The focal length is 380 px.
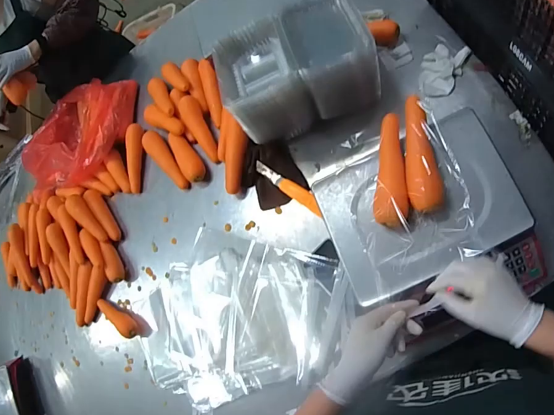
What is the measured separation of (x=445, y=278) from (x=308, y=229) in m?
0.331

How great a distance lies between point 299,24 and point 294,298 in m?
0.497

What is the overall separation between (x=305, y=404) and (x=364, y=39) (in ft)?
1.813

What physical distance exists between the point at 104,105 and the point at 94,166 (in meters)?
0.161

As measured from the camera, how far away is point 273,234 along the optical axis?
29.44 inches

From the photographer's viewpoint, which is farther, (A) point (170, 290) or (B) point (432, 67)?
(A) point (170, 290)

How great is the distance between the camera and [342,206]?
1.940 ft

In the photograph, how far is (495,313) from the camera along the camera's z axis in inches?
14.66

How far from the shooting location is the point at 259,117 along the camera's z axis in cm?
65.7

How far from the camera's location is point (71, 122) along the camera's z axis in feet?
3.775

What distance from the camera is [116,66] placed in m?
1.050

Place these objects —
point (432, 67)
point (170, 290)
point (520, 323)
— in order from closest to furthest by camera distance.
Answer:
point (520, 323), point (432, 67), point (170, 290)

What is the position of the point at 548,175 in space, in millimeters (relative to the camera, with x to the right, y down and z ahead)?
(484, -60, 553)

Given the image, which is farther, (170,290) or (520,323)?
(170,290)

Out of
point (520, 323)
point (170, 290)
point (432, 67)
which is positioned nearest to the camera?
point (520, 323)

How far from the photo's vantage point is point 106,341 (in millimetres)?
882

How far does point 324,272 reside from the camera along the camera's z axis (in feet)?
2.253

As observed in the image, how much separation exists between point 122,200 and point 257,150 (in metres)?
0.423

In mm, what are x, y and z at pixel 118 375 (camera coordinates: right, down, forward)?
(-427, 419, 844)

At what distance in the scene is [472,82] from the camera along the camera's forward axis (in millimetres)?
648

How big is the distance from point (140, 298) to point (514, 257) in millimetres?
802

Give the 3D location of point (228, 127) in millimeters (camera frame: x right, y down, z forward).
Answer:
(-108, -169, 794)
